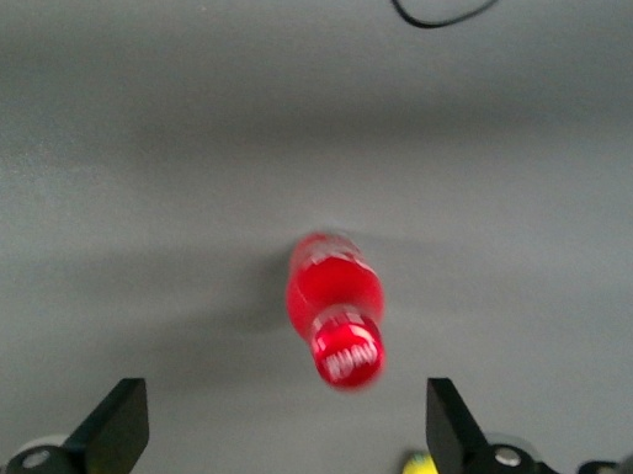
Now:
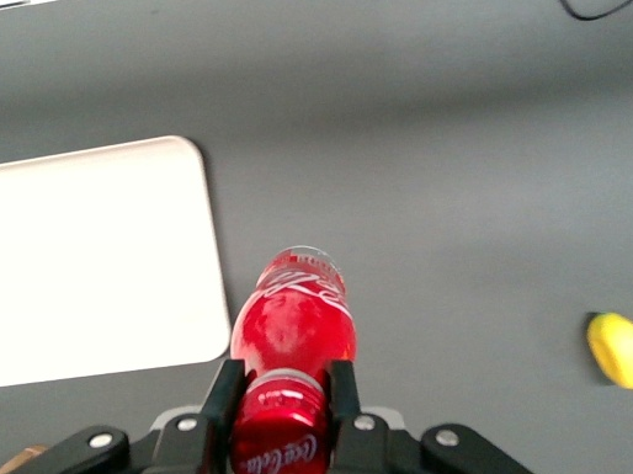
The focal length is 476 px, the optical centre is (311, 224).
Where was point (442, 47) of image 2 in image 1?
[207, 49]
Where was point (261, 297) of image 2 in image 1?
moved
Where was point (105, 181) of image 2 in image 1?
out of view
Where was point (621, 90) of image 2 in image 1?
[470, 136]
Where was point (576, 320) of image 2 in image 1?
[391, 459]
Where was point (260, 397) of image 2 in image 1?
moved
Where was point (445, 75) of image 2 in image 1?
[209, 93]
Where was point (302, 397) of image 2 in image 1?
moved
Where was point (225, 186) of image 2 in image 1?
out of view
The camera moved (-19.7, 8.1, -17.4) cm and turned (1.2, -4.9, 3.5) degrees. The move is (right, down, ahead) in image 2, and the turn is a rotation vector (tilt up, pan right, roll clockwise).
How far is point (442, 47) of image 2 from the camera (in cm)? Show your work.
In image 1: (207, 49)
Lens distortion: small
With the camera's turn undone = (207, 49) rotated by (-1.2, 4.9, -3.5) degrees = (240, 68)
Disparity in x = 240 - 442 = -202 px
Pixels from centre = 240 - 311 = -71 px
Depth = (focal length * move right - pixels from centre * move ahead) / disparity = (476 * (-19.7) - (-71) * (-17.4)) / (-202) = (-9377.2 - 1235.4) / (-202) = -10612.6 / (-202) = 52.5 cm
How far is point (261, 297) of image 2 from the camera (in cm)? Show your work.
In image 1: it moved, so can't triangulate
Depth by eye ~ 17.6 cm
